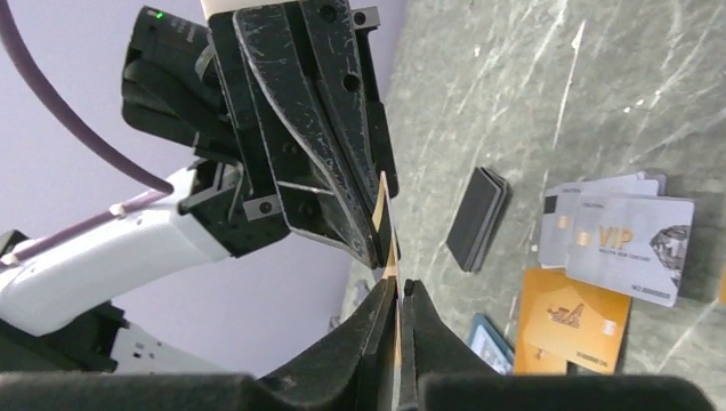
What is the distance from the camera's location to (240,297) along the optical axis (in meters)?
0.88

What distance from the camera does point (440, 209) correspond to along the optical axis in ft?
1.83

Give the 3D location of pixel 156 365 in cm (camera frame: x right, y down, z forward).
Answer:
(-20.1, 15.8, 50.4)

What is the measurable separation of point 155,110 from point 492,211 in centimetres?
27.0

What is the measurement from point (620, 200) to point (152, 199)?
0.32 metres

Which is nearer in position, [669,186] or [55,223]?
[669,186]

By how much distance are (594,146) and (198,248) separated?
28.6 centimetres

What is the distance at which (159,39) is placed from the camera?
0.944 ft

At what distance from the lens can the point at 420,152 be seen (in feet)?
2.11

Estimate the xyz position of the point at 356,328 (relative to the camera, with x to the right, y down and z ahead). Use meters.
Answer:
(-0.001, 0.025, 0.101)

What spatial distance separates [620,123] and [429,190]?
301 millimetres

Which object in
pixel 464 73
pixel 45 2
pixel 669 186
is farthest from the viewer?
pixel 45 2

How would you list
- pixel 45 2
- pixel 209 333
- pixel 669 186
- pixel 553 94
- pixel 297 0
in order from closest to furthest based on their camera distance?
pixel 297 0 → pixel 669 186 → pixel 553 94 → pixel 45 2 → pixel 209 333

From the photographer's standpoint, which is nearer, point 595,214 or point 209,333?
point 595,214

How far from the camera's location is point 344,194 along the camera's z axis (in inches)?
7.42

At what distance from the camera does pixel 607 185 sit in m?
0.29

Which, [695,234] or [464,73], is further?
[464,73]

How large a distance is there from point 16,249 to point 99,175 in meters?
0.42

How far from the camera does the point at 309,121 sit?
0.21m

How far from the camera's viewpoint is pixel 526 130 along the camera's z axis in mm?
413

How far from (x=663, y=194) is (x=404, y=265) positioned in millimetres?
394

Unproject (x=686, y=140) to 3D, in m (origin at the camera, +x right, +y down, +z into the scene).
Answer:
(0.178, -0.036, 0.255)

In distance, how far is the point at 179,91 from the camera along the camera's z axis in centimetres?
29.4
